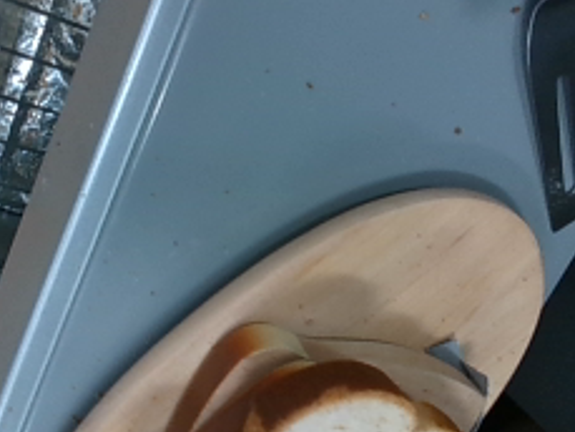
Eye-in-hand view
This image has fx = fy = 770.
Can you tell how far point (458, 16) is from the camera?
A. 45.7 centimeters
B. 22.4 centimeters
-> B. 22.4 centimeters
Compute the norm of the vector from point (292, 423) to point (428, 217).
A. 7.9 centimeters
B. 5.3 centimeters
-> A. 7.9 centimeters
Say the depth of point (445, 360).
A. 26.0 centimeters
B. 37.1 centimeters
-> A. 26.0 centimeters
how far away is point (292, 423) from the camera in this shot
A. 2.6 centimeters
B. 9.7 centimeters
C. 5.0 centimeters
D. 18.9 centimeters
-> D. 18.9 centimeters
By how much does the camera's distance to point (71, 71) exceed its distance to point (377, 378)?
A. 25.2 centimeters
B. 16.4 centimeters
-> B. 16.4 centimeters
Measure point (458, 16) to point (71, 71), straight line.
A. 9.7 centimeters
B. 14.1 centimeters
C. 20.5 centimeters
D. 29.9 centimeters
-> C. 20.5 centimeters
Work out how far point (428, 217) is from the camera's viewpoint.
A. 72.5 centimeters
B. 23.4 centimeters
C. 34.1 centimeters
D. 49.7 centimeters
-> B. 23.4 centimeters
